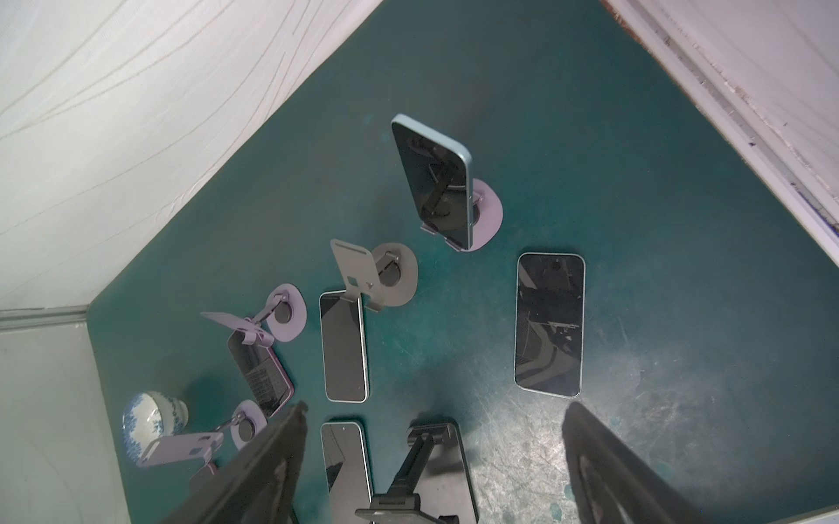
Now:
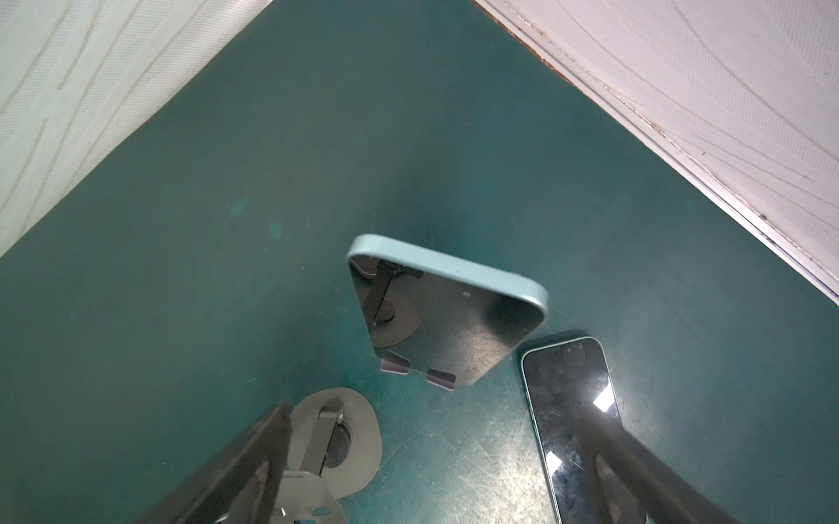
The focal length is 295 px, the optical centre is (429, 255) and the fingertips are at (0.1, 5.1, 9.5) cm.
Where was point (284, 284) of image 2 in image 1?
[383, 173]
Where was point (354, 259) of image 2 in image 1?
[392, 125]
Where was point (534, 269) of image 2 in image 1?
[549, 196]
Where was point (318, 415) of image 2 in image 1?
[385, 253]
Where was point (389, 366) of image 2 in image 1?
[426, 226]
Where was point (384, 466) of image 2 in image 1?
[416, 297]
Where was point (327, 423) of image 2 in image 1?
[388, 258]
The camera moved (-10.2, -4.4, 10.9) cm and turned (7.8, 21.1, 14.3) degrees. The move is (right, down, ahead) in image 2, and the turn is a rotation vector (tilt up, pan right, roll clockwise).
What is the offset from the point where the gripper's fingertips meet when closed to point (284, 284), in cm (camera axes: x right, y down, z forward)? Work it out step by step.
Match in image 1: (383, 173)
Lens distortion: small, but non-square pixels can throw off triangulation
Depth by eye ≈ 28.3 cm
Right of the camera = (x − centre x) × depth / focal length = (284 − 429) × 28.3 / 295 = -13.9 cm
Down from the camera = (y − centre y) × depth / focal length = (284 − 255) × 28.3 / 295 = 2.8 cm
Offset = (right, down, depth) − fingertips = (-13.9, 2.8, 28.3) − (0.1, 5.1, 9.5) = (-14.0, -2.3, 18.8) cm
Between the fingers? no
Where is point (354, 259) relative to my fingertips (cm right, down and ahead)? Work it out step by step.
Match in image 1: (392, 125)
Lens distortion: small
Corrected for the turn = (392, 125) rotated by (-7.8, -21.1, -14.3) degrees = (246, 184)
Parallax in x = 246 − 354 = -108 px
Pixels from centre = 246 − 429 = -183 px
Depth = (focal length × move right − pixels from centre × move ahead) / parallax = (295 × (-10.2) − (-183) × 10.9) / (-108) = (-3009 − (-1994.7)) / (-108) = -1014.3 / (-108) = 9.4 cm
Right of the camera = (x − centre x) × depth / focal length = (354 − 429) × 9.4 / 295 = -2.4 cm
Down from the camera = (y − centre y) × depth / focal length = (259 − 255) × 9.4 / 295 = 0.1 cm
Offset = (right, down, depth) − fingertips = (-2.4, 0.1, 9.4) − (0.1, 5.1, 9.5) = (-2.5, -5.0, -0.1) cm
Between the fingers? no
